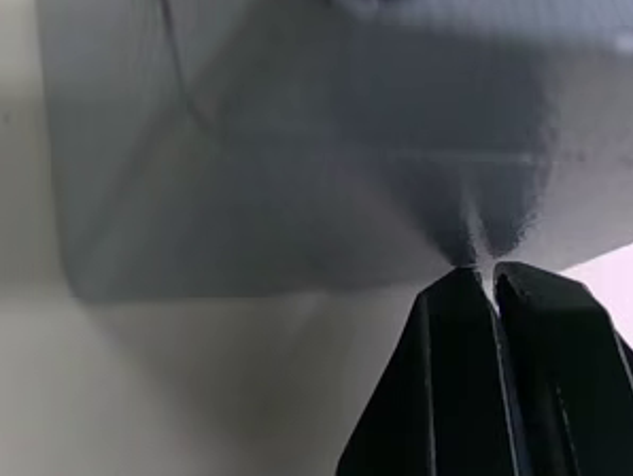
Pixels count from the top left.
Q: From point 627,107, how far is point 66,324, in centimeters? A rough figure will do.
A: roughly 6 cm
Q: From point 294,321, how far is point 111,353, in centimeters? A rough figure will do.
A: roughly 2 cm
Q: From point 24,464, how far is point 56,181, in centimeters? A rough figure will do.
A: roughly 3 cm
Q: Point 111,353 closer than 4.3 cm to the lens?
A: no
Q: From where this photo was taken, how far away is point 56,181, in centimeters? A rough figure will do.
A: roughly 9 cm
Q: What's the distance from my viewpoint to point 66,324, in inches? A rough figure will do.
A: roughly 4 in
